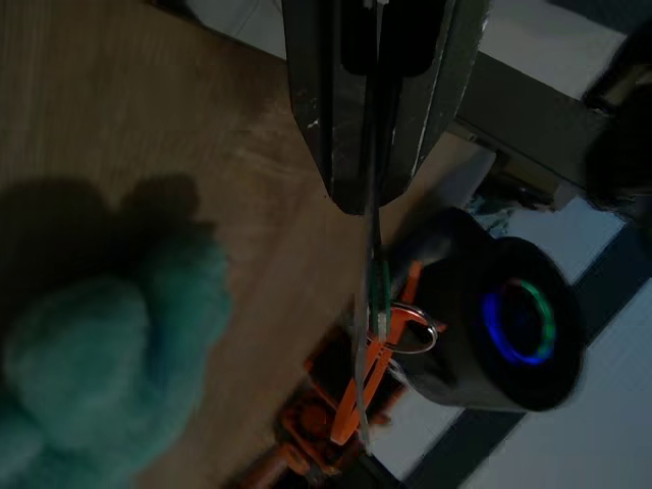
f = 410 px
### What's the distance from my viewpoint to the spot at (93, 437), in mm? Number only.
106

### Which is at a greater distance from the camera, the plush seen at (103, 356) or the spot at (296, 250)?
spot at (296, 250)

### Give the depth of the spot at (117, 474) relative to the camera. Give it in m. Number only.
0.127

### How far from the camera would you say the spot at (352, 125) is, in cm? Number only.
7.3

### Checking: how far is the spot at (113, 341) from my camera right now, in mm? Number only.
98

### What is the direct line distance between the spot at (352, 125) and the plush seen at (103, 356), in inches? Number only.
3.1

